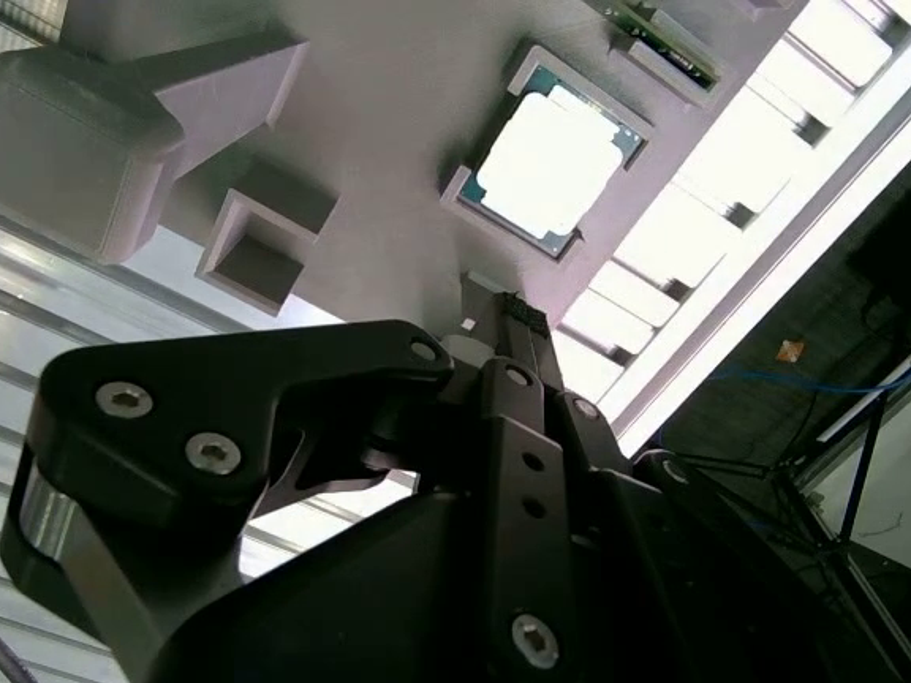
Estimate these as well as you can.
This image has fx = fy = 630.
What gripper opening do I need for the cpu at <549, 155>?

4.4cm

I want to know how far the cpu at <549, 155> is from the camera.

22.9cm

